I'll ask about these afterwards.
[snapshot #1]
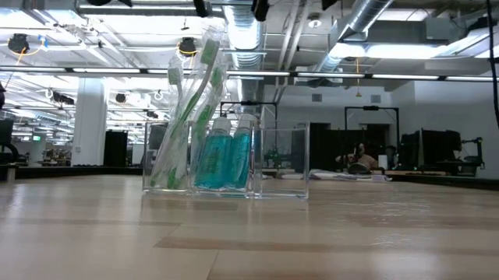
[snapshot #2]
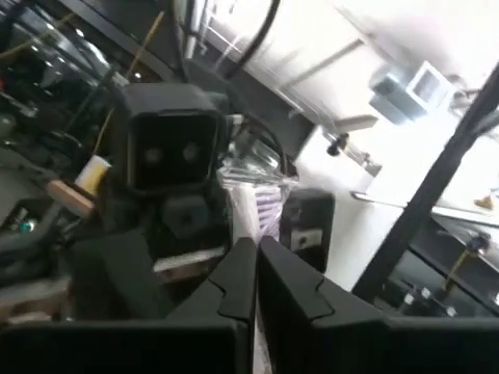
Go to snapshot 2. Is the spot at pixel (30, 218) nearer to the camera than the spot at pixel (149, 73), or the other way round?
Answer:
spot at pixel (30, 218)
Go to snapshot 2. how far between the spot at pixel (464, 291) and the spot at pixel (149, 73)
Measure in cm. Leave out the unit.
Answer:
550
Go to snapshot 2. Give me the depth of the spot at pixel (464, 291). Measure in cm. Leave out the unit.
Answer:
512
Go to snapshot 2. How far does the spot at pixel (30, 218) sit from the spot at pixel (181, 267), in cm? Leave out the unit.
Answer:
247
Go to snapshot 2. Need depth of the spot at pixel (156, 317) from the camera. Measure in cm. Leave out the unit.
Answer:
12
